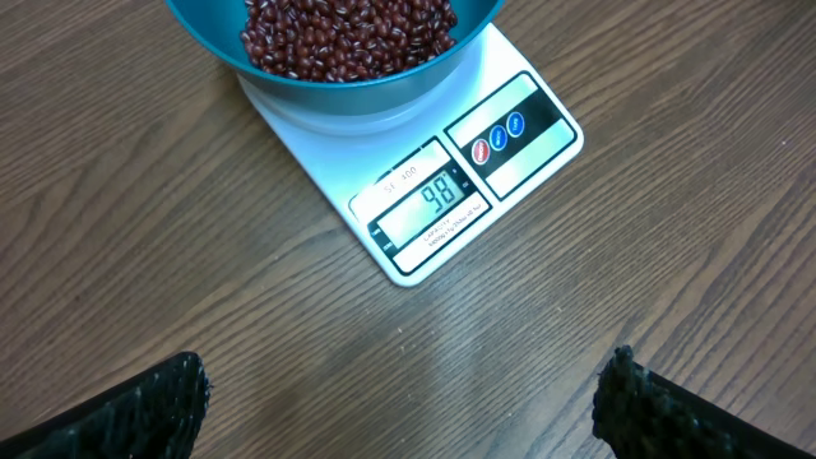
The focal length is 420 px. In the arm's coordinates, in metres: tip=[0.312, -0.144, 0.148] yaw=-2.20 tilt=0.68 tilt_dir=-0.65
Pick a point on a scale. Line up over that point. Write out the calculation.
Scale: at (319, 140)
Going straight down, the gripper lands at: (404, 344)
Error right in the image ~ -0.052 m
Error up in the image ~ 0.118 m
Image right, in the arm's axes = (cos(yaw), sin(yaw)) = (cos(-2.20), sin(-2.20)) = (-0.589, -0.808)
Image up, in the arm's axes = (-sin(yaw), cos(yaw)) = (0.808, -0.589)
Move = error right * image right + error up * image up = -0.052 * (-0.589, -0.808) + 0.118 * (0.808, -0.589) = (0.126, -0.027) m
Target = tip + move = (0.312, -0.144) + (0.126, -0.027) = (0.438, -0.171) m
Length of the move = sqrt(0.126**2 + (-0.027)**2) = 0.129 m
Lined up before moving (within 0.02 m)? 0.129 >= 0.02, so no
